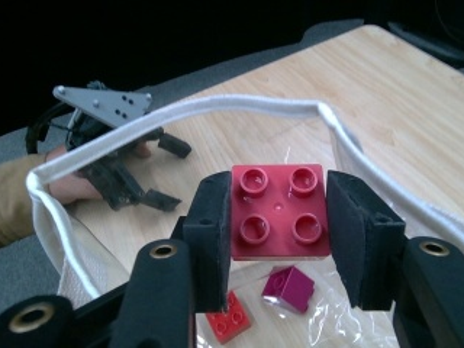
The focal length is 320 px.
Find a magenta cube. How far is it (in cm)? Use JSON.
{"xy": [292, 289], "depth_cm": 27.6}
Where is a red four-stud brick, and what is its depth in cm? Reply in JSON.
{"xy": [280, 212], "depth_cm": 10.8}
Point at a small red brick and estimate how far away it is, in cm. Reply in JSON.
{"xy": [232, 319], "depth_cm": 27.1}
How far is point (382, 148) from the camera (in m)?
0.396
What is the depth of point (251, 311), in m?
0.294
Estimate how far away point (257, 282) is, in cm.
31.0
